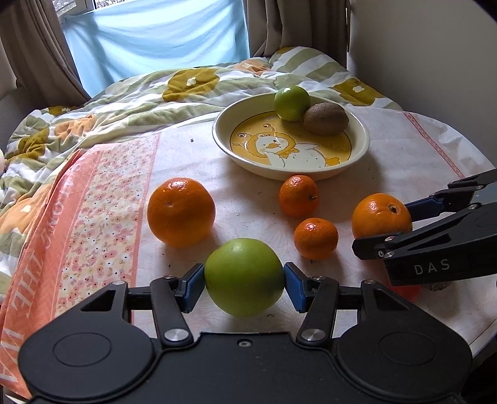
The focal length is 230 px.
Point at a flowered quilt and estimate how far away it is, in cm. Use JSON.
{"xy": [124, 96], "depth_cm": 94.3}
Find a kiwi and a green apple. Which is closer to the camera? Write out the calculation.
Kiwi: pixel (326, 119), depth ≈ 26.7 cm
Green apple: pixel (244, 277), depth ≈ 12.4 cm
Depths: 12.4 < 26.7
Closer to the camera: green apple
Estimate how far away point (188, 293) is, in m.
0.11
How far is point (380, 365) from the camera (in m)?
0.04
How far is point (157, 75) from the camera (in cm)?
92.7
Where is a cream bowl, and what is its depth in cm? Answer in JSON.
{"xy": [362, 134], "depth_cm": 25.7}
